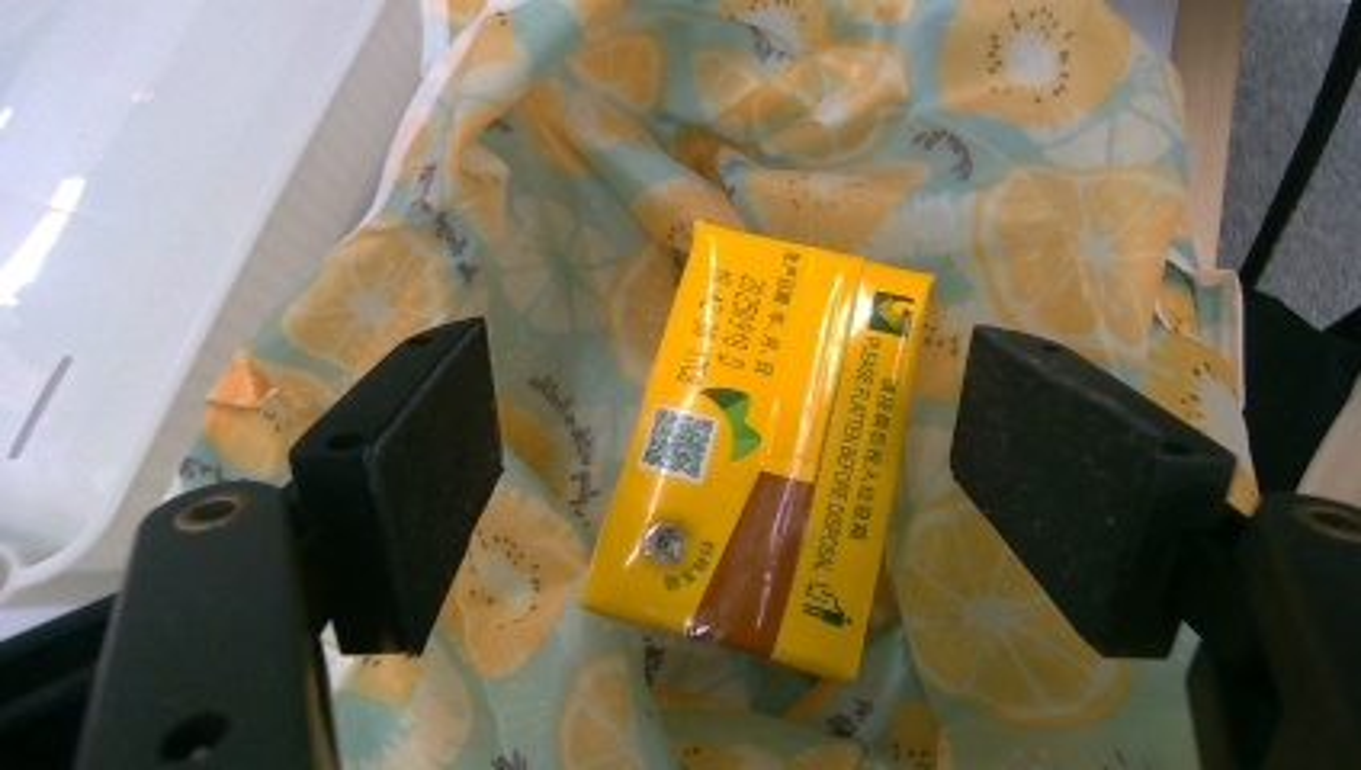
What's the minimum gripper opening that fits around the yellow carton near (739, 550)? about 3.8 centimeters
